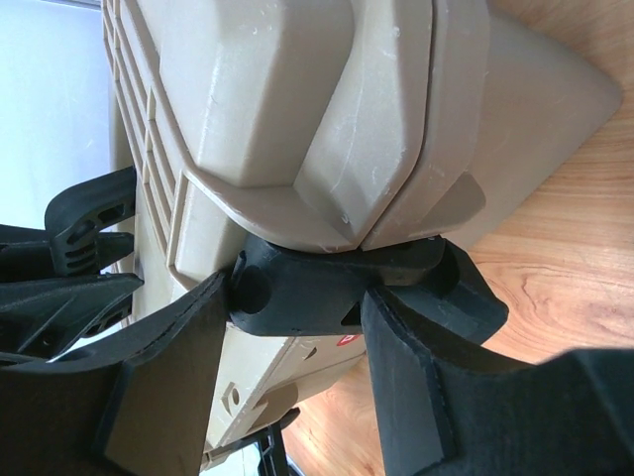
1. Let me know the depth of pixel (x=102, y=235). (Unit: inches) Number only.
8.9
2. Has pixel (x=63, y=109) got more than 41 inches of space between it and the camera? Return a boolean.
false
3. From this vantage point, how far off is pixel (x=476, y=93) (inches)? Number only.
3.8
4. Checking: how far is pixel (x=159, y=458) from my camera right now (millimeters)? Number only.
83
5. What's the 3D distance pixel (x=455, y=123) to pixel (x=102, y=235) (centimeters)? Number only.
20.8
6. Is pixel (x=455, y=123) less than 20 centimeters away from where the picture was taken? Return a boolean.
true
